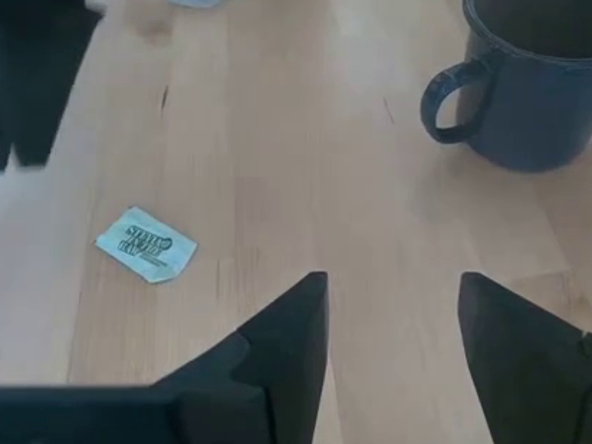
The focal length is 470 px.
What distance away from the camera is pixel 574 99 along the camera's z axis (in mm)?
230

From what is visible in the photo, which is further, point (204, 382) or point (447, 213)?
point (447, 213)

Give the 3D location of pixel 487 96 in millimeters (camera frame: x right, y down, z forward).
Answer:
(110, -72, 257)

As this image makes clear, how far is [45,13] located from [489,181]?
24.7 cm

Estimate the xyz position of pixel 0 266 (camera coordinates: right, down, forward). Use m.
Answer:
(-0.178, 0.027, 0.304)

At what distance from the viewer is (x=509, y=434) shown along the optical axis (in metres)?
0.075

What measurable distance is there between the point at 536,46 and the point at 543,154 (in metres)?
0.078

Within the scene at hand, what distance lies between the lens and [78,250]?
0.302m

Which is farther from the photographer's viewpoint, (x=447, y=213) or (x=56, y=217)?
(x=56, y=217)

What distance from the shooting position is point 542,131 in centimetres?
25.3

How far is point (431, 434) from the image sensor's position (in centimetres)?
21.0

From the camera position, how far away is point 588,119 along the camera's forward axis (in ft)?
0.815

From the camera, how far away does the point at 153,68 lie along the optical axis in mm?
399

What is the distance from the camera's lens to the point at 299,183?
307 millimetres

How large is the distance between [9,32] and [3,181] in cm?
17.2

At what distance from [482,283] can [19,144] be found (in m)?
0.212

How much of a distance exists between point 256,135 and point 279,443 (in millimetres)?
285

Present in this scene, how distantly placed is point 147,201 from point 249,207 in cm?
6.9

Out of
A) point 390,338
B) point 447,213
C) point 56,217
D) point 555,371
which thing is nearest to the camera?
point 555,371

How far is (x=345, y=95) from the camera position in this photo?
347 mm

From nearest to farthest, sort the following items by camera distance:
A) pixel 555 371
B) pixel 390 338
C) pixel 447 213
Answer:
1. pixel 555 371
2. pixel 390 338
3. pixel 447 213

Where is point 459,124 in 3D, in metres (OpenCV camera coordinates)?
(0.110, -0.066, 0.305)
